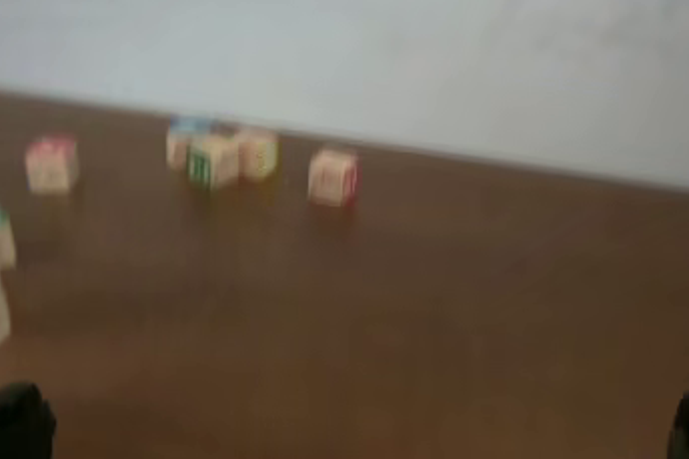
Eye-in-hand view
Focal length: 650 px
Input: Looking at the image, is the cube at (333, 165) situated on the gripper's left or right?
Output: Hmm, left.
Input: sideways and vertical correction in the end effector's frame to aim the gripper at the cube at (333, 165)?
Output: Move 0.9 inches left and 5.4 inches down.
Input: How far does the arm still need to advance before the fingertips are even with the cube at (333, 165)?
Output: The cube at (333, 165): 16.2 inches.
